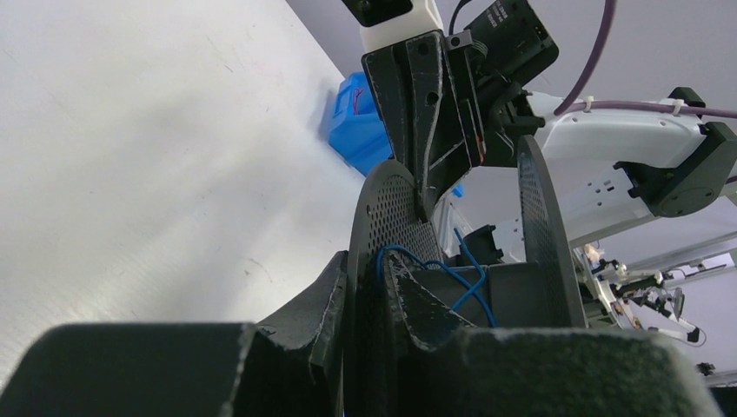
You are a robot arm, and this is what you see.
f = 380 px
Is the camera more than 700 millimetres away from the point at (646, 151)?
no
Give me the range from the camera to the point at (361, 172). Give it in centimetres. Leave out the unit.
64.3
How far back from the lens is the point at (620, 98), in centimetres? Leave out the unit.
73.1
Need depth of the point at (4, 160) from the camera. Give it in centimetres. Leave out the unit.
25.5
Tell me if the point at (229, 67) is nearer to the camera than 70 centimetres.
yes
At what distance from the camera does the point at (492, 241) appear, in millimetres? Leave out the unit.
686
